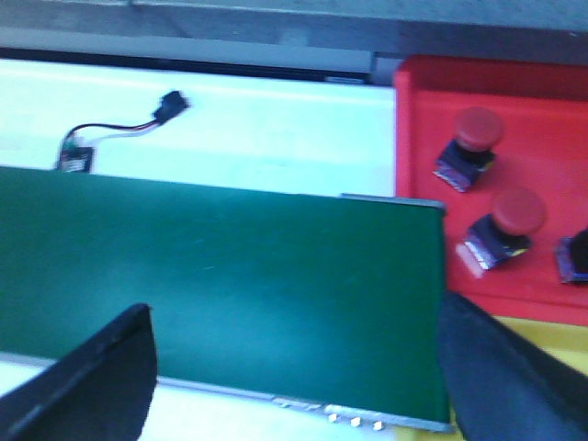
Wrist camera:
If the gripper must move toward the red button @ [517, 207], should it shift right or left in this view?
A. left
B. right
B. right
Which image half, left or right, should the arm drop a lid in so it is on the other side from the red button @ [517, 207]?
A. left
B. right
A. left
